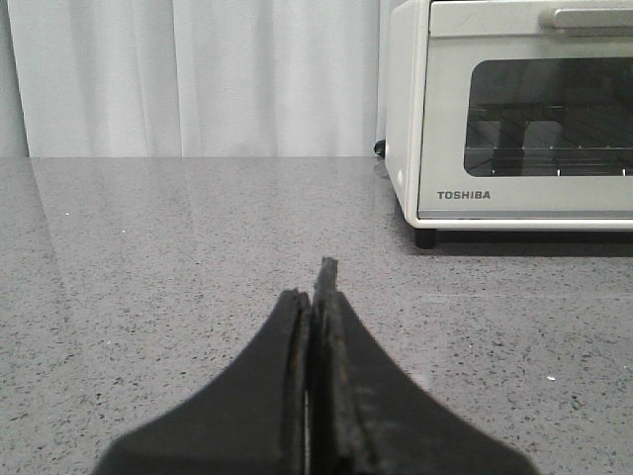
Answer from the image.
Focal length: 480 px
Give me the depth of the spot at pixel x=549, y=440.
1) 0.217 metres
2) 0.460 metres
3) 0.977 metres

1)

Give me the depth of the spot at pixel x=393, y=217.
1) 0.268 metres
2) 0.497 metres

2)

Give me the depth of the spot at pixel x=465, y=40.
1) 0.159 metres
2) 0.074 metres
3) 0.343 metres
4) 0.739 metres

3)

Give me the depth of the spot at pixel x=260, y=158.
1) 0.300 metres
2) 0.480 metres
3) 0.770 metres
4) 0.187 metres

3)

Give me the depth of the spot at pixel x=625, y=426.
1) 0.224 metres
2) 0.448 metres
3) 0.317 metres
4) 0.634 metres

1)

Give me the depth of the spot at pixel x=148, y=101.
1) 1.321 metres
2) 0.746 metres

2)

